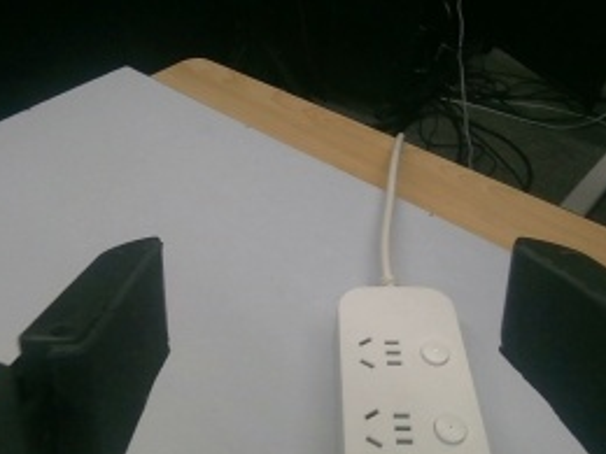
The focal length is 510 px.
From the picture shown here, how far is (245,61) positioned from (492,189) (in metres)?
1.256

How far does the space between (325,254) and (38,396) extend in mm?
305

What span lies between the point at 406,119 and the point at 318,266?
147.8 centimetres

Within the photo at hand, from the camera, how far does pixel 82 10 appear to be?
717 mm

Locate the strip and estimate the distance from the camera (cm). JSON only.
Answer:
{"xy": [416, 422], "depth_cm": 23.8}

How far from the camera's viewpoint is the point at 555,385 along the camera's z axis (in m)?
0.088

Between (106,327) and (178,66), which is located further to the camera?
(178,66)

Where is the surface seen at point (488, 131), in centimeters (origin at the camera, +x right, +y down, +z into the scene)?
(59.7, -30.8, 167.3)

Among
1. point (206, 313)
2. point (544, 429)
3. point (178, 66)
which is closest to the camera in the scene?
point (544, 429)

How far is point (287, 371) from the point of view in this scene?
0.293 metres

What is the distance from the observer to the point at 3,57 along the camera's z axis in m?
0.605

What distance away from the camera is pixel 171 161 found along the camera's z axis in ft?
1.457

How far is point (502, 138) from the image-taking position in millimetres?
1644

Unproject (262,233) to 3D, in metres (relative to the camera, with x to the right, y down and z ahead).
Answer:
(-0.031, 0.005, 0.377)

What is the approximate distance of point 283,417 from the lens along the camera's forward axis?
272 millimetres

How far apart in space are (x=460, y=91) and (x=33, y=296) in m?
1.751

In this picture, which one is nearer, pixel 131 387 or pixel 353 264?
pixel 131 387

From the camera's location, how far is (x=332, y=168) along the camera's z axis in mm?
435
